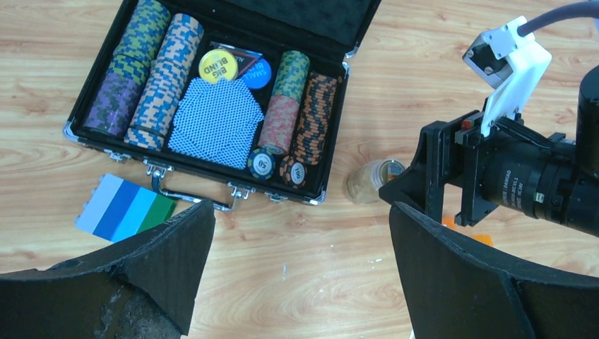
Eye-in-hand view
Judging from the image, how far is the spot at pixel (172, 30) from the spot at pixel (330, 39)?
[A] 104 millimetres [B] 399 millimetres [C] 204 millimetres

C

I want to know how far the spot at pixel (333, 326) is from the camera.
[A] 386 millimetres [B] 731 millimetres

A

More than 100 millimetres between the camera and the spot at pixel (529, 50)?
[A] Yes [B] No

A

Calculate the distance from the spot at pixel (584, 244) to the spot at pixel (529, 50).
[A] 690 millimetres [B] 486 millimetres

B

